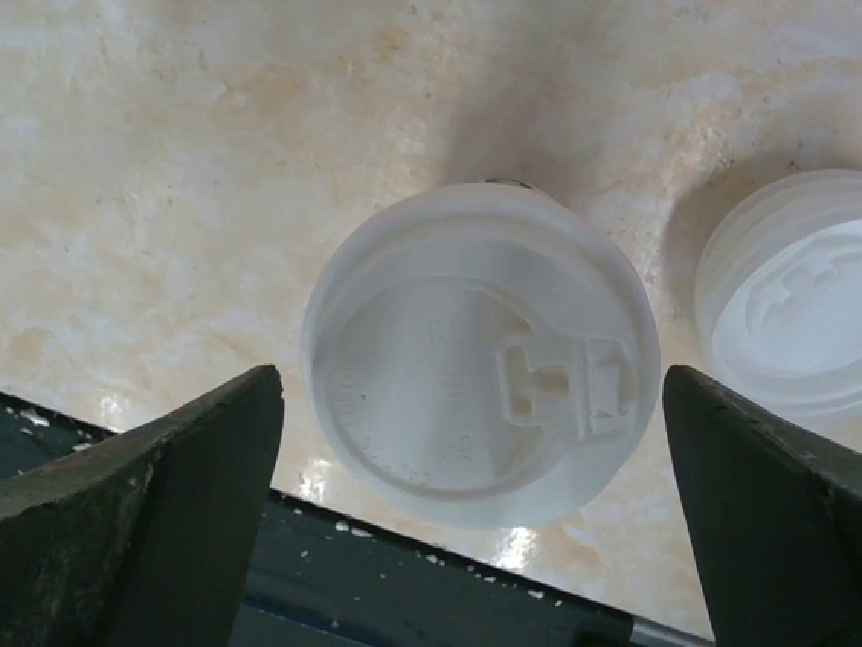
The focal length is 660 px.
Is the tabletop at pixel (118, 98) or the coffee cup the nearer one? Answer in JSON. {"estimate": "coffee cup"}
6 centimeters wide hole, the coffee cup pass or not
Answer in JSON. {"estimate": false}
